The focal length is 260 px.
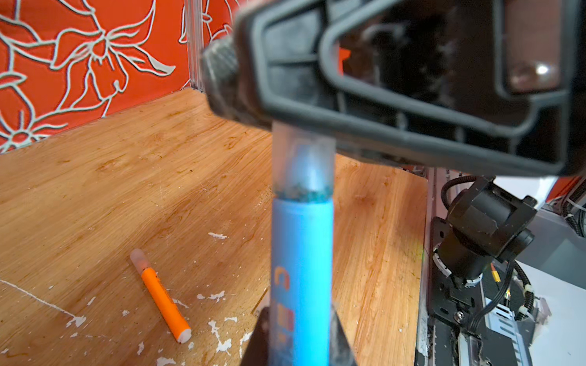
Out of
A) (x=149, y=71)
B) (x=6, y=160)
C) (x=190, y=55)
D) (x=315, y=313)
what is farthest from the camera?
(x=190, y=55)

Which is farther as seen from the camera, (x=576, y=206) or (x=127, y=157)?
(x=576, y=206)

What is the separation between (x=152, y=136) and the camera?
0.57 m

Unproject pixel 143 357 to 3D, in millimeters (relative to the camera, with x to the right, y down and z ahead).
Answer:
(-153, 165, 276)

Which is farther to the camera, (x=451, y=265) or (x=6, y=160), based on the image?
(x=6, y=160)

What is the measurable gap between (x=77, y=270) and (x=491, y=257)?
537mm

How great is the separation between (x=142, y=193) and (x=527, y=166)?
0.49 m

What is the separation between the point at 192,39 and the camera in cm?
76.9

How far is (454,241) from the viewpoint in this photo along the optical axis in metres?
0.39

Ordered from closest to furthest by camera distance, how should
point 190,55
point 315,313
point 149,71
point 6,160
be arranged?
1. point 315,313
2. point 6,160
3. point 149,71
4. point 190,55

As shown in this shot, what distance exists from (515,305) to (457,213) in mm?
175

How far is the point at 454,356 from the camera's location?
13.06 inches

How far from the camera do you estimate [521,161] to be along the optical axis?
6.2 cm

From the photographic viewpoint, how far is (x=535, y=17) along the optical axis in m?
0.06

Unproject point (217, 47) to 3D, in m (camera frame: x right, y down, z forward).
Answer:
(-0.017, -0.029, 0.059)

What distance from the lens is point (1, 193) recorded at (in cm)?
39.8

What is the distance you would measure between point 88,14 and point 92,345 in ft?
1.90

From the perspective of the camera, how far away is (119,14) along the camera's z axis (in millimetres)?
574

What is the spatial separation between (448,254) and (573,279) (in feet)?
0.82

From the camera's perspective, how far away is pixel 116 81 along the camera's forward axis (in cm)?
62.4

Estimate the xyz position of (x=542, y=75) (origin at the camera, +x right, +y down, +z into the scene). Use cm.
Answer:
(5.8, -2.4, 6.1)

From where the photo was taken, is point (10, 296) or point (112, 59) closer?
point (10, 296)

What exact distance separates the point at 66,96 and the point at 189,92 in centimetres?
28.8
